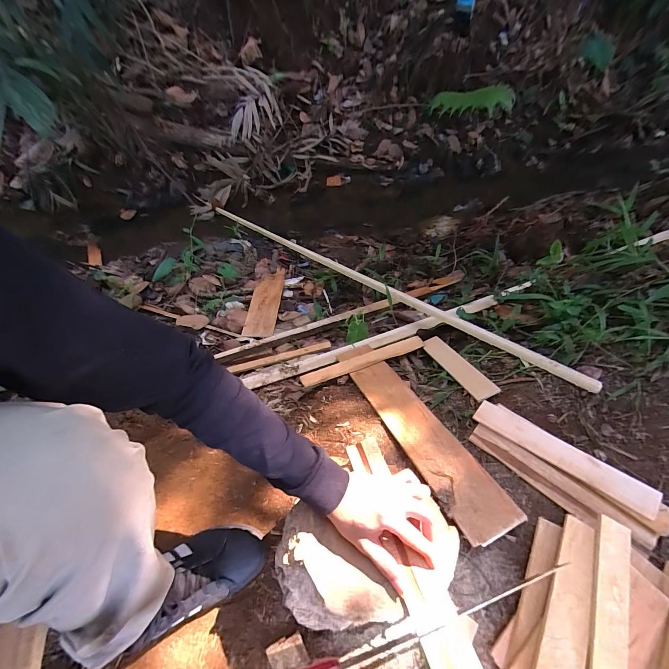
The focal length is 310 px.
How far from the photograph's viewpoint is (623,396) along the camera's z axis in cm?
62.9

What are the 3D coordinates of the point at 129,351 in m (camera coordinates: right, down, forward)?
(-0.173, 0.015, 0.264)

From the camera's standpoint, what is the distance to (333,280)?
4.024 ft

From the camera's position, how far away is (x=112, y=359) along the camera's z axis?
0.257m

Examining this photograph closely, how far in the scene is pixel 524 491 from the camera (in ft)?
1.818

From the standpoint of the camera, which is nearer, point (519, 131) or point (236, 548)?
point (236, 548)

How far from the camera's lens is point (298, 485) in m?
0.380

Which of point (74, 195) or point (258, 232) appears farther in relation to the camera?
point (74, 195)

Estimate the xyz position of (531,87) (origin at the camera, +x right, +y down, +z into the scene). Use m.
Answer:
(1.311, -1.638, 2.077)

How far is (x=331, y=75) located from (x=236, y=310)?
1481mm

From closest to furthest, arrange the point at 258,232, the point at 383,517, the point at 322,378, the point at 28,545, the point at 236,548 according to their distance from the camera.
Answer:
the point at 28,545, the point at 383,517, the point at 236,548, the point at 322,378, the point at 258,232

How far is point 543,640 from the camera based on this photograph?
40.5 centimetres

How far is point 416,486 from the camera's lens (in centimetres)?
40.2

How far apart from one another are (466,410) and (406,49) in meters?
1.857

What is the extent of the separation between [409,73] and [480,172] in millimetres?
752

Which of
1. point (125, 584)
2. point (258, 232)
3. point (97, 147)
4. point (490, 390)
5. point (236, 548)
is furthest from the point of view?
point (97, 147)

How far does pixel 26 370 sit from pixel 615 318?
38.54 inches

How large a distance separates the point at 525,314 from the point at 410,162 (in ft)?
4.983

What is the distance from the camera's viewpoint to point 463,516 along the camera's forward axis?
502mm

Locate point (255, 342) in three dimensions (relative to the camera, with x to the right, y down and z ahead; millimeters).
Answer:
(-254, 26, 1008)

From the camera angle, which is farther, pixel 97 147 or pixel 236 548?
pixel 97 147

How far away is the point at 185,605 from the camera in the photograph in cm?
45.1

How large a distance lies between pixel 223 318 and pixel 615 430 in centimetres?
107.1
